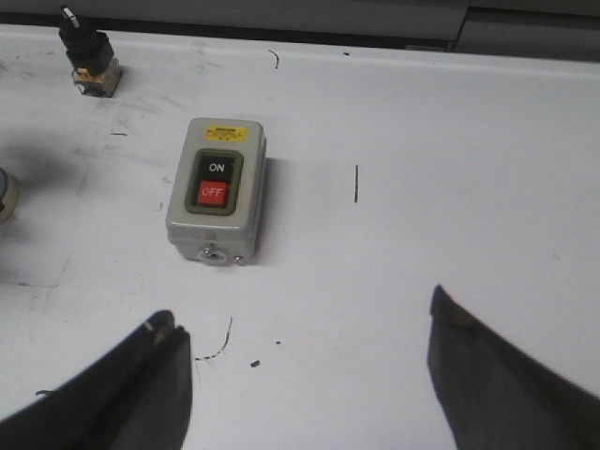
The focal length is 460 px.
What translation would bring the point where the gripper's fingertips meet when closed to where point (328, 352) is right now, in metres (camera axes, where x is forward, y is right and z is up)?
(0.190, 0.018, -0.060)

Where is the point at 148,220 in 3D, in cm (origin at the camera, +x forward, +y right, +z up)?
(35.6, -11.4, -0.5)

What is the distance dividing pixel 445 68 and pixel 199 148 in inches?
10.30

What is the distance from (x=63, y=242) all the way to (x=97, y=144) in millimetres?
93

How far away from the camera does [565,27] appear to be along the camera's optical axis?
433 mm

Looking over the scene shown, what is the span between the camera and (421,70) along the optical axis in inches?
17.59

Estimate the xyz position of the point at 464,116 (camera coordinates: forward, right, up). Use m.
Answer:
(0.417, 0.150, 0.087)

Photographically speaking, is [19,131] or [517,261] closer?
[517,261]

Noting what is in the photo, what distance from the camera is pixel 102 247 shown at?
34.5 centimetres

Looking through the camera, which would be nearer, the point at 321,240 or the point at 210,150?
the point at 210,150

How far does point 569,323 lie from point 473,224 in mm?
93

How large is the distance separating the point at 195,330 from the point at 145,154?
16.1 cm

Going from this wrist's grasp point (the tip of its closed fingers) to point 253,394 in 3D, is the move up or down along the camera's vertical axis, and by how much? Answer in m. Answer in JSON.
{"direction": "down", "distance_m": 0.082}

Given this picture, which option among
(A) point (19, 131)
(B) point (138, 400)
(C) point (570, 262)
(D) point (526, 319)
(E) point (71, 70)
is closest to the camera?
(B) point (138, 400)

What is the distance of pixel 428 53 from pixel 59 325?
0.40 metres

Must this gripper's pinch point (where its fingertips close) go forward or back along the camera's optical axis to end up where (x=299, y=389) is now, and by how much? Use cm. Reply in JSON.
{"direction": "forward", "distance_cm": 17.7}

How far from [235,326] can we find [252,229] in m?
0.07

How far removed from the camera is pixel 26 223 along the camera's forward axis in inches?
13.93

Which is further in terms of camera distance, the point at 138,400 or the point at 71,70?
the point at 71,70

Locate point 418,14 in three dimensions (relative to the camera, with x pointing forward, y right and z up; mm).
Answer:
(437, 114, 187)

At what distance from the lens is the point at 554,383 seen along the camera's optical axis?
7.6 cm

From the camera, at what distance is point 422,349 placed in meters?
0.31

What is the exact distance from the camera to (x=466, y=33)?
44.8cm

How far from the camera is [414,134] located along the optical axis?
0.41 m

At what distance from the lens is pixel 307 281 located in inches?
13.06

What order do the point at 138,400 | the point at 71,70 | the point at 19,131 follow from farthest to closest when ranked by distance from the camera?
1. the point at 71,70
2. the point at 19,131
3. the point at 138,400

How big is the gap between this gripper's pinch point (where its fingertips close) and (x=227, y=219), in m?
0.19
